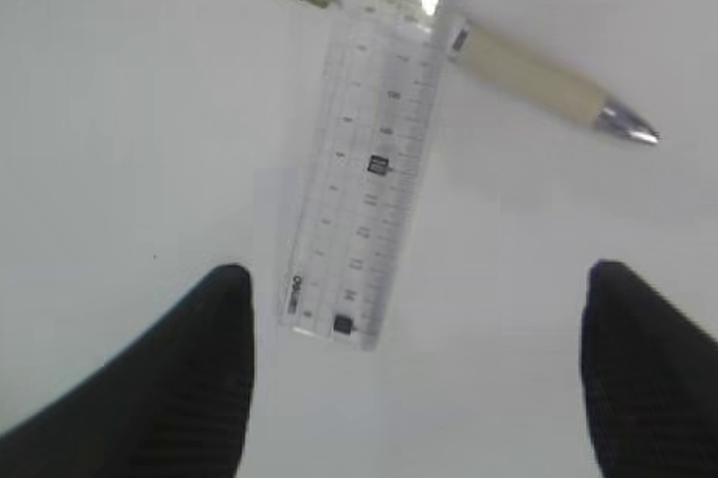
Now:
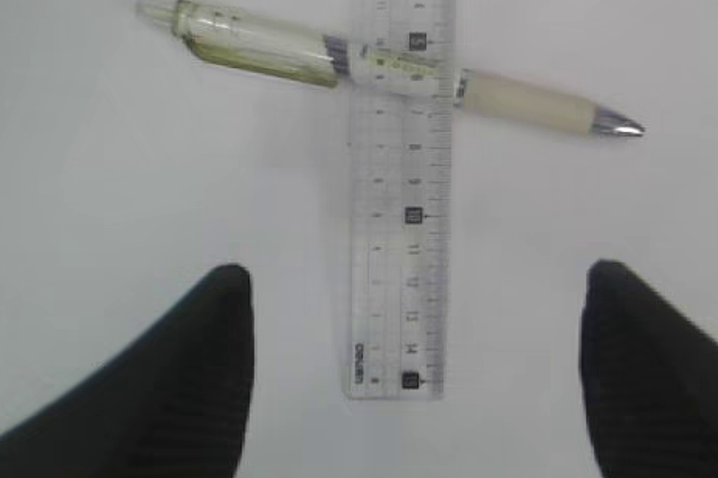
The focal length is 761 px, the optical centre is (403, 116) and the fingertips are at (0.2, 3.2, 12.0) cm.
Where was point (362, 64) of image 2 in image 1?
out of view
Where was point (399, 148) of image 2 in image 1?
[376, 91]
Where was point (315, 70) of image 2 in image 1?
out of view
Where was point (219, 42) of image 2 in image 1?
out of view
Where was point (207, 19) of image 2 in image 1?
out of view
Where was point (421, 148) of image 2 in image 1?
[399, 97]
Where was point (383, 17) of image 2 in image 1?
out of view
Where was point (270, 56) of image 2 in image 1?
out of view
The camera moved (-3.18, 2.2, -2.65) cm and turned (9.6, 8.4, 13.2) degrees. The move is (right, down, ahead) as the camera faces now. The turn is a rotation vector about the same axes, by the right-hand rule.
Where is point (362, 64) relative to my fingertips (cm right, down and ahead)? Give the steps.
Match in image 1: out of view, so can't triangulate
Depth ≈ 21.6 cm
Right of the camera = (x - centre x) * depth / focal length = (362 - 403) * 21.6 / 761 = -1.2 cm
Down from the camera = (y - centre y) * depth / focal length = (64 - 116) * 21.6 / 761 = -1.5 cm
From the fingertips = (right, down, depth) - fingertips = (-1.2, -1.5, 21.6) - (0.2, 3.2, 12.0) = (-1.4, -4.7, 9.6) cm
Would closing now pinch that exact spot? no
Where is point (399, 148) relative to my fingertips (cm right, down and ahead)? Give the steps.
Match in image 1: (376, 91)
Lens distortion: small
Without the rotation = (376, 91) rotated by (-9.6, -8.4, -13.2) degrees = (273, 239)
Parallax in x = 273 - 399 = -126 px
Pixels from centre = 273 - 403 = -130 px
Depth = (focal length * move right - pixels from centre * move ahead) / parallax = (761 * (-3.18) - (-130) * (-2.65)) / (-126) = (-2419.98 - 344.5) / (-126) = -2764.48 / (-126) = 21.9 cm
Right of the camera = (x - centre x) * depth / focal length = (399 - 403) * 21.9 / 761 = -0.1 cm
Down from the camera = (y - centre y) * depth / focal length = (148 - 116) * 21.9 / 761 = 0.9 cm
From the fingertips = (right, down, depth) - fingertips = (-0.1, 0.9, 21.9) - (0.2, 3.2, 12.0) = (-0.3, -2.3, 9.9) cm
Would closing now pinch that exact spot? no
